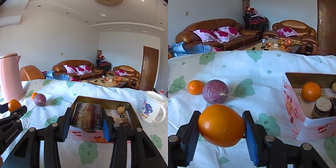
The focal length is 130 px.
Question: Which of these two is further from the camera: pixel (228,127), the purple passion fruit seen at (215,94)?
Answer: The purple passion fruit seen at (215,94)

Question: Which of these two is further from the camera: the pink Genji tin seen at (319,127), the mandarin seen at (195,87)?
Answer: The mandarin

Question: Which of these two is further from the camera: pixel (246,94), pixel (193,120)?
Answer: Pixel (246,94)

